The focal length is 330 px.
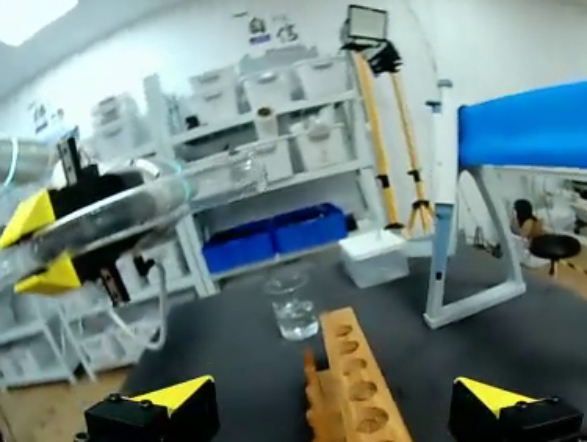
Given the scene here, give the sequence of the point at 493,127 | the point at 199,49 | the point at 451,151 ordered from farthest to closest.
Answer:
the point at 199,49 > the point at 451,151 > the point at 493,127

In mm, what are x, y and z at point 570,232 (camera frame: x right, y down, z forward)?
(2296, 9, 2056)

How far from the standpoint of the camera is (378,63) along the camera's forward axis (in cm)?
198.4

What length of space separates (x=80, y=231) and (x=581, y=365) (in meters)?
0.419

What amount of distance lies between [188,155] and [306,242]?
1.057 m

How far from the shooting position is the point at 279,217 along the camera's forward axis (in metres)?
2.390

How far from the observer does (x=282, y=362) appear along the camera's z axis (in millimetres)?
410

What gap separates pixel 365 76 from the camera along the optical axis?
1738 millimetres

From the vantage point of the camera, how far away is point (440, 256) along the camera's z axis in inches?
14.22

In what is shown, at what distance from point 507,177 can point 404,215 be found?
102.5 cm

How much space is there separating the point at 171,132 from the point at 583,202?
323.0cm

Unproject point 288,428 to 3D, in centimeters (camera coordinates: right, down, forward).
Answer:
(-1.0, 20.3, 28.1)

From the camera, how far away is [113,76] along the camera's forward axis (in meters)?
2.200

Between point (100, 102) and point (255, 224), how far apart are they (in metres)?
1.406

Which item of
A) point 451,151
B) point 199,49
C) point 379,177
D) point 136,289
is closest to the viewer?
point 451,151

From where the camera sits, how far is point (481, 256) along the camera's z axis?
1.839 ft

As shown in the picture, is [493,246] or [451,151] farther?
[493,246]

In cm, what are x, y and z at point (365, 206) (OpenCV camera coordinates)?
(53.3, -11.7, 243.1)

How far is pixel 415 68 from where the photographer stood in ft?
7.592

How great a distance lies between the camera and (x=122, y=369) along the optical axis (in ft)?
6.687

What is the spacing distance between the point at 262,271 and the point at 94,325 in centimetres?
143.4

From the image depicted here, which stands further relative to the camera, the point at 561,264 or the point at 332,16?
the point at 332,16

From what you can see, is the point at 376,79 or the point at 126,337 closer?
the point at 126,337
